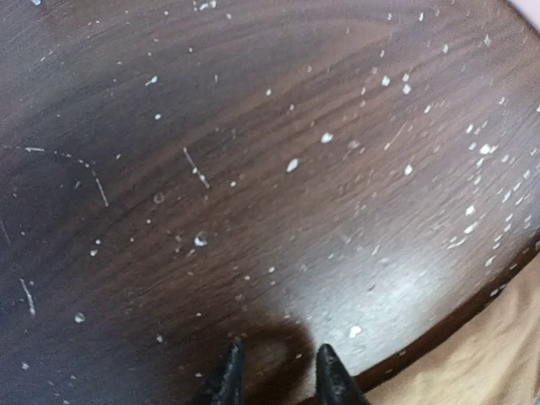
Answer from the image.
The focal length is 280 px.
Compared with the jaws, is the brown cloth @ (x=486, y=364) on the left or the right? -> right
